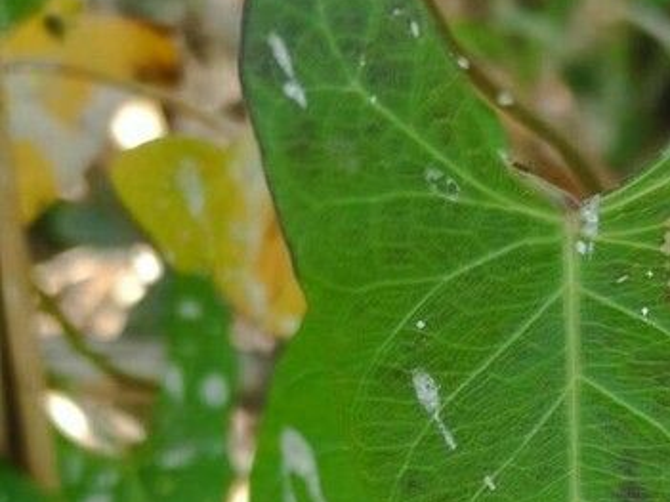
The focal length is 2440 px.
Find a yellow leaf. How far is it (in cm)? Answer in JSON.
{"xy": [214, 222], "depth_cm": 29.3}
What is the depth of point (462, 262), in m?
0.232
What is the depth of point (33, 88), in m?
0.314
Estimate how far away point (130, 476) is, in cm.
31.4
